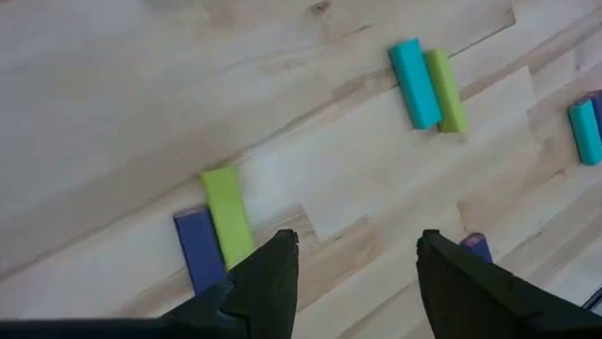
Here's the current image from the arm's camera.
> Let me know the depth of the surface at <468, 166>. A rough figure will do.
353 mm
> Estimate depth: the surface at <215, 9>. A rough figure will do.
266 mm
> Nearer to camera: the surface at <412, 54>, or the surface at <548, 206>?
The surface at <412, 54>
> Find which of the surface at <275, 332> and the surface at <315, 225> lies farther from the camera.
The surface at <315, 225>
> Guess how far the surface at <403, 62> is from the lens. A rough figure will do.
303 mm
